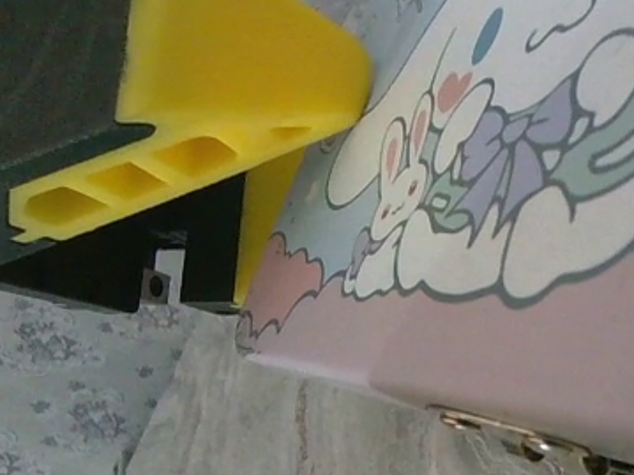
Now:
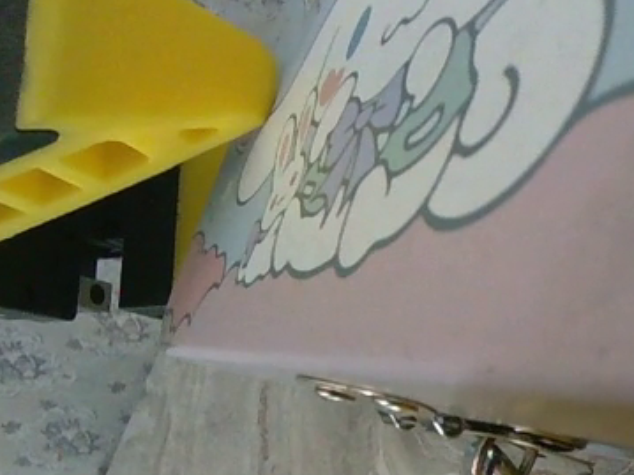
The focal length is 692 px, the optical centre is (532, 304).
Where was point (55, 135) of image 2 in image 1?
[152, 128]
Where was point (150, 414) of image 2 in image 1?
[179, 401]
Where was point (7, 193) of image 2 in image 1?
[96, 186]
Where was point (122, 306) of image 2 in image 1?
[183, 300]
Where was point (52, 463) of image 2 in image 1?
[77, 444]
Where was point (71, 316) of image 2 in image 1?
[134, 309]
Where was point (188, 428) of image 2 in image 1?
[219, 419]
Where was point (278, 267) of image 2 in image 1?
[406, 285]
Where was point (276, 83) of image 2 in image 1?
[370, 85]
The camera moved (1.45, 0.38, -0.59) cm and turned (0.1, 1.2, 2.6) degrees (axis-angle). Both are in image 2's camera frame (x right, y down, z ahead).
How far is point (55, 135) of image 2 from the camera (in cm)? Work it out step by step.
In image 1: (152, 128)
Lens distortion: too large to triangulate
Depth ≈ 10.7 cm
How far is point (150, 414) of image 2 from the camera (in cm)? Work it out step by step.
In image 1: (179, 401)
Lens distortion: small
Without the rotation = (179, 401) rotated by (-0.1, -1.2, -2.6) degrees = (165, 420)
Parallax in x = 165 - 150 = 15 px
Pixels from centre = 165 - 532 = -367 px
Depth = (focal length · move right - pixels from centre · move ahead) / parallax = (692 · 1.45 - (-367) · (-0.59)) / 15 = (1003.4 - 216.53) / 15 = 786.87 / 15 = 52.5 cm
